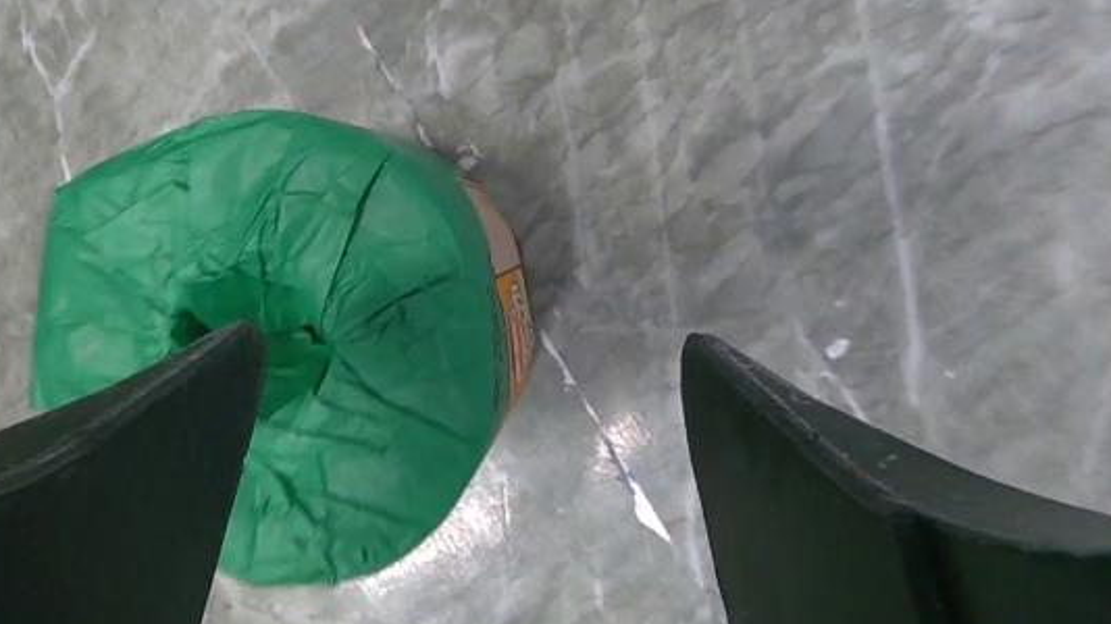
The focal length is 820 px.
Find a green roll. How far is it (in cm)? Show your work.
Location: (317, 308)
Edge pixels: (108, 161), (467, 483)
Apparent span = √((467 − 108)² + (483 − 161)²) = 482 px
Actual span ≈ 11.1 cm
Depth = focal length × actual span ÷ apparent span = 820 × 11.1 ÷ 482 = 18.9 cm
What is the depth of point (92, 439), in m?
0.091
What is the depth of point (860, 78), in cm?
27.1
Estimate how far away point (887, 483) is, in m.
0.081
